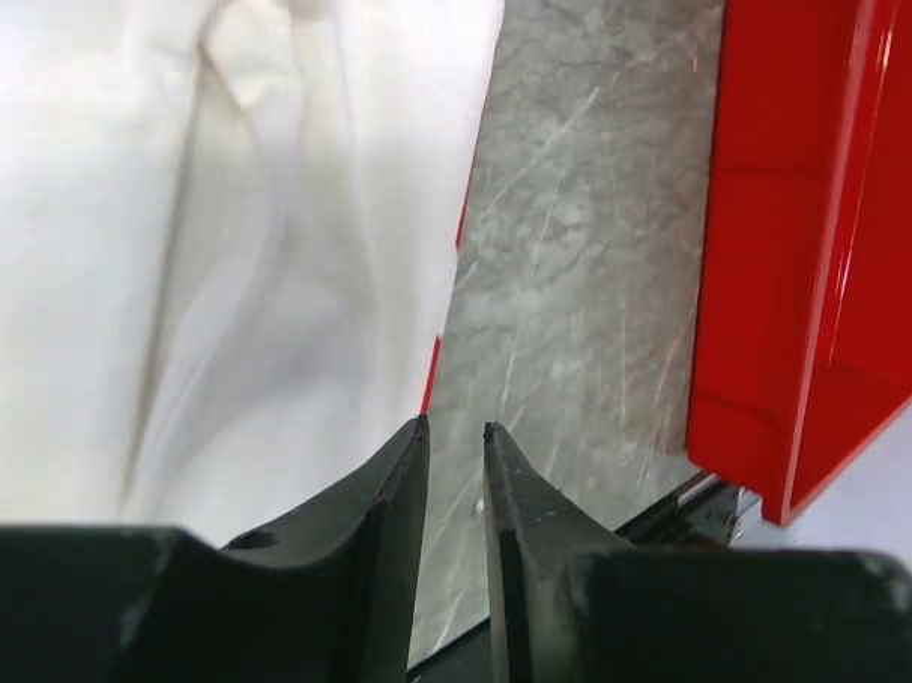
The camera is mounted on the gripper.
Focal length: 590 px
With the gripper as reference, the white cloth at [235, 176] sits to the left.
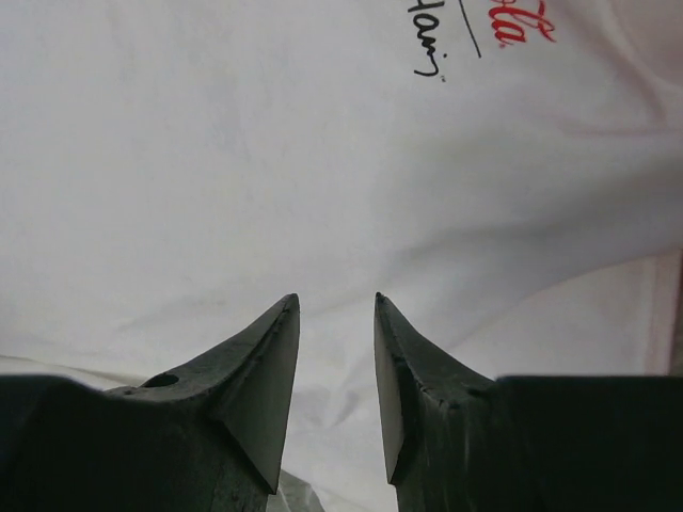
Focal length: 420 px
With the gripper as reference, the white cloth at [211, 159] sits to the left.
